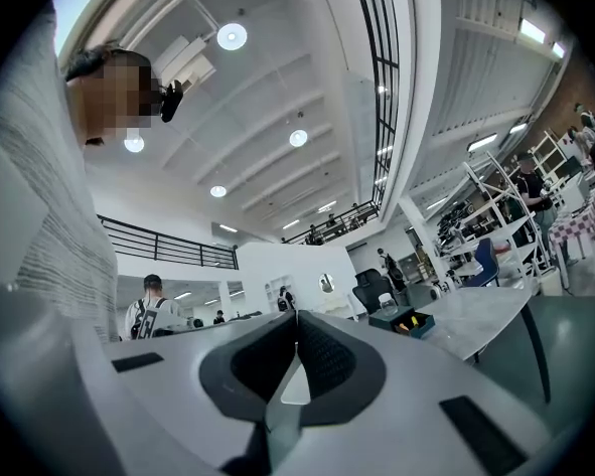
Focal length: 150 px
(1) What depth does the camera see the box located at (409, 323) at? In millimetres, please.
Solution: Its depth is about 567 mm.
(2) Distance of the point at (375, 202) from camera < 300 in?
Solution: Yes.
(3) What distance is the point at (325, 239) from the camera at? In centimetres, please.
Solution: Roughly 647.6 cm from the viewpoint.
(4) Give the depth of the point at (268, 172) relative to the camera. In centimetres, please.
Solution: Its depth is about 597.8 cm.
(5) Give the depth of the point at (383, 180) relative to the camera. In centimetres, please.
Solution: Looks like 407.9 cm.
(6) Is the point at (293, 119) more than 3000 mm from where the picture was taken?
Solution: Yes.
